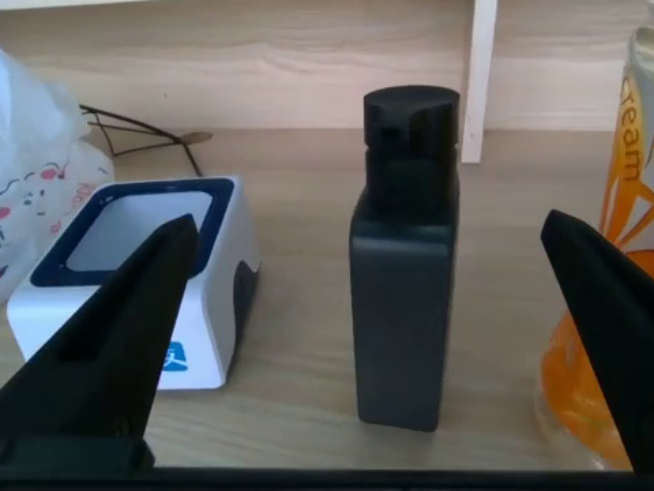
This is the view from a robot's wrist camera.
I'm checking: pixel (x=384, y=244) further than 30 centimetres from the camera?
Answer: no
Is pixel (x=470, y=132) less than 60 centimetres out from the lens?
Answer: yes
From where this photo was taken, how far away is pixel (x=150, y=265)? Answer in cm.
Answer: The depth at pixel (x=150, y=265) is 10.1 centimetres.
How far away does pixel (x=431, y=165) sit from the point where this was shot? Answer in cm.
Answer: From the lens, pixel (x=431, y=165) is about 14.2 centimetres away.
What depth would a depth sensor at the camera report for pixel (x=305, y=126)? Answer in cm.
Answer: The range from the camera to pixel (x=305, y=126) is 57.4 centimetres.
